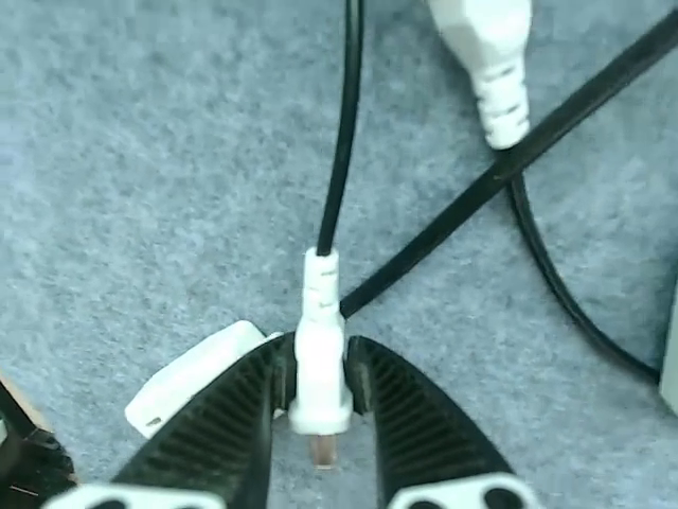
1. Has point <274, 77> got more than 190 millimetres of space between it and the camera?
no
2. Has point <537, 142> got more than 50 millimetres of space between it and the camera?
yes
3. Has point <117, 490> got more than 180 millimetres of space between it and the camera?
no
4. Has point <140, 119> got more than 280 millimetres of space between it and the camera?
no
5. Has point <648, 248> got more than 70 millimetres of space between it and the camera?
yes
